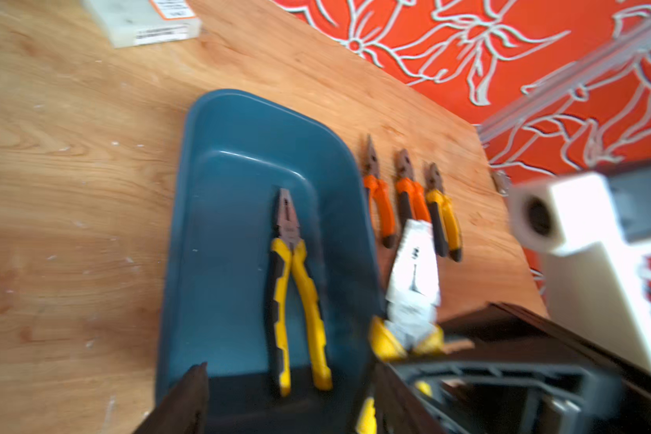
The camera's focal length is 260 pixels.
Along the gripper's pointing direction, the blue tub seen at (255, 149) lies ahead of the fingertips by 21 cm.
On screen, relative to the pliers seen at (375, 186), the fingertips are lower.
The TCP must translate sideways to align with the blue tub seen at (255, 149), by 3 cm to the left.
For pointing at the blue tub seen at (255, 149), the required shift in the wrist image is up.
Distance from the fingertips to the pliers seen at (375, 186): 30 cm.
